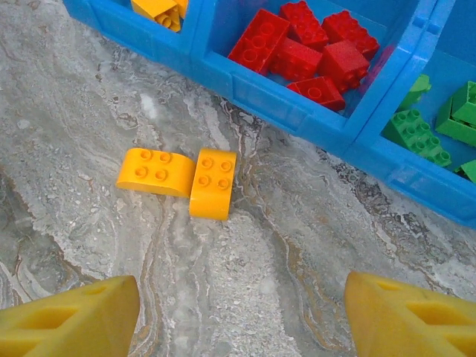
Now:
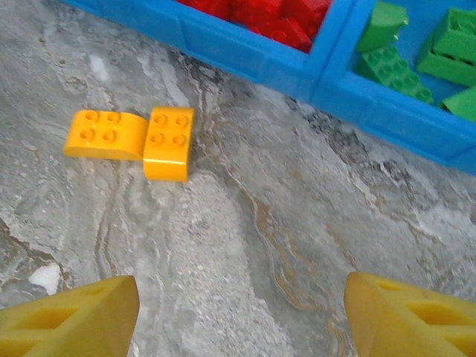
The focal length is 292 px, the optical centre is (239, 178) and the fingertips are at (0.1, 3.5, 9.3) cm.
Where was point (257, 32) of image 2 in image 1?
[296, 88]
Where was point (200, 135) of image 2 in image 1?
[238, 177]
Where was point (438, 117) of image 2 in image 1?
[459, 183]
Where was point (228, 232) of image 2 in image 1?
[262, 271]
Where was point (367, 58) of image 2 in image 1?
[393, 118]
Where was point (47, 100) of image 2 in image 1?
[101, 133]
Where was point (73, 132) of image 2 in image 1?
[127, 168]
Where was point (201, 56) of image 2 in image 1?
[245, 106]
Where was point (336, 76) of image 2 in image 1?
[370, 140]
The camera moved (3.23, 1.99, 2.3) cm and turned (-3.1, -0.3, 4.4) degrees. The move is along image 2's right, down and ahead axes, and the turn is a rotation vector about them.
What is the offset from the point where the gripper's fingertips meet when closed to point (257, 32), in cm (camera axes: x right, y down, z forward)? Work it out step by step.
Match in image 1: (296, 88)
Lens distortion: small
With the camera's turn undone = (296, 88) rotated by (3.1, 0.3, -4.4) degrees = (291, 66)
Parallax in x = 291 - 257 = 34 px
Pixels from centre = 291 - 239 = 52 px
Depth = (focal length · move right - pixels from centre · move ahead) / parallax = (292 · 3.23 - 52 · 2.3) / 34 = (943.16 - 119.6) / 34 = 823.56 / 34 = 24.2 cm
Right of the camera ≈ 1.6 cm
Down from the camera ≈ -12.3 cm
From the fingertips = (right, down, depth) - fingertips = (1.6, -12.3, 24.2) - (0.1, 3.5, 9.3) = (1.5, -15.8, 14.9) cm
Would the fingertips close on that exact spot? no
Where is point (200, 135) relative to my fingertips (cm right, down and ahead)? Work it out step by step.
Match in image 1: (238, 177)
Lens distortion: small
With the camera's turn undone = (238, 177) rotated by (3.1, 0.3, -4.4) degrees = (239, 161)
Parallax in x = 239 - 200 = 39 px
Pixels from centre = 239 - 239 = 0 px
Depth = (focal length · move right - pixels from centre · move ahead) / parallax = (292 · 3.23 - 0 · 2.3) / 39 = (943.16 - 0) / 39 = 943.16 / 39 = 24.2 cm
Right of the camera = (x - centre x) · depth / focal length = (200 - 239) · 24.2 / 292 = -3.2 cm
Down from the camera = (y - centre y) · depth / focal length = (135 - 178) · 24.2 / 292 = -3.6 cm
From the fingertips = (right, down, depth) - fingertips = (-3.2, -3.6, 24.2) - (0.1, 3.5, 9.3) = (-3.3, -7.1, 14.9) cm
Would the fingertips close on that exact spot? no
